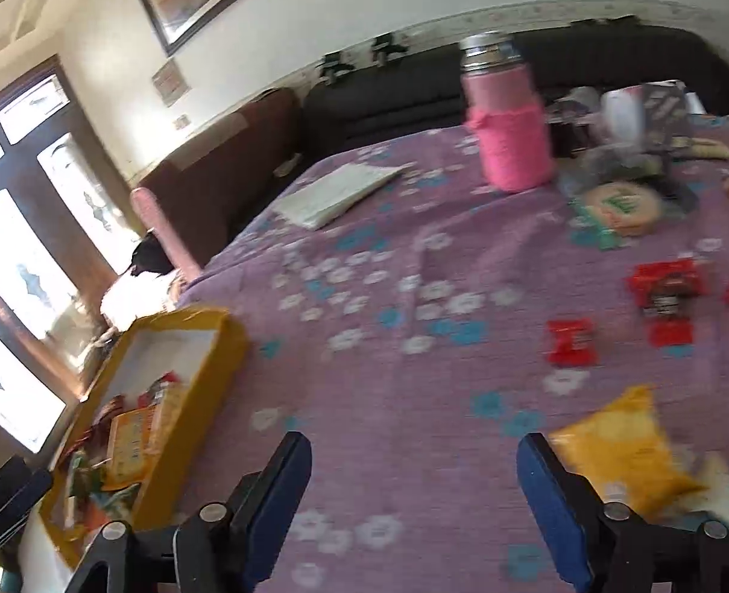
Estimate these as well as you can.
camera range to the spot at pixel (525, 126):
0.340 m
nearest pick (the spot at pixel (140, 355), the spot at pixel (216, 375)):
The spot at pixel (216, 375)
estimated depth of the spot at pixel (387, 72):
1.374 m
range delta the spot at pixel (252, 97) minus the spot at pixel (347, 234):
1.494 m
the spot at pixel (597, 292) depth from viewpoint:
0.249 m
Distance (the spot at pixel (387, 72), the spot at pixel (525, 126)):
1.296 m
